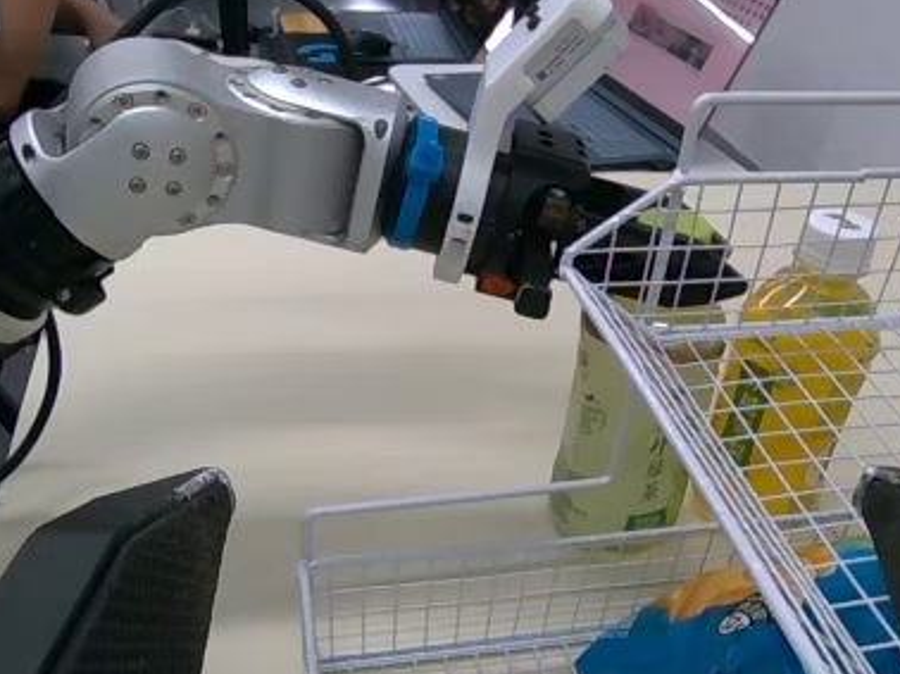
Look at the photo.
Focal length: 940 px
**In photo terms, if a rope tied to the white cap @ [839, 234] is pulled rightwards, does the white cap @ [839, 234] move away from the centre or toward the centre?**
Away from the centre.

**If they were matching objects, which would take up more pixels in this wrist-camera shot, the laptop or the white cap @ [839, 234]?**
The white cap.

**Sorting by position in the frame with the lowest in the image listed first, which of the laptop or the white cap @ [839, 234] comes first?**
The white cap.

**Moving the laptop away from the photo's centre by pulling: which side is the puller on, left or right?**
Right.

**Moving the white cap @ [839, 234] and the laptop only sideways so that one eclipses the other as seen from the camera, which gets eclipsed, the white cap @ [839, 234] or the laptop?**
The laptop.

